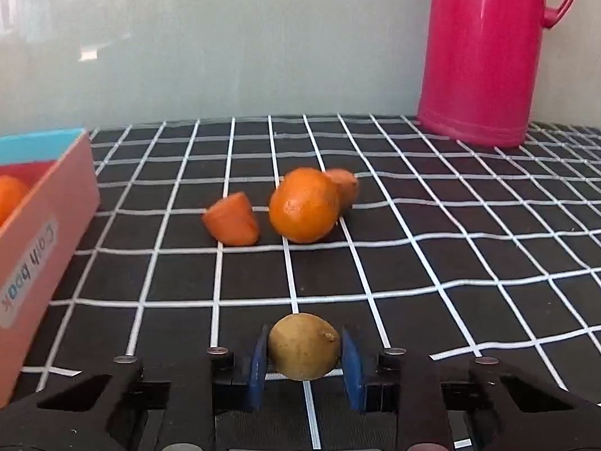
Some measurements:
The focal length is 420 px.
If the arm drove the camera straight at either of the small tan round fruit at (304,344) or the orange at (304,207) at the same speed, which would leave less time to stop before impact?
Options: the orange | the small tan round fruit

the small tan round fruit

If this photo were converted to a disparity image with closer points shown lighter, which would be lighter, the orange at (304,207) or the small tan round fruit at (304,344)?
Options: the orange | the small tan round fruit

the small tan round fruit

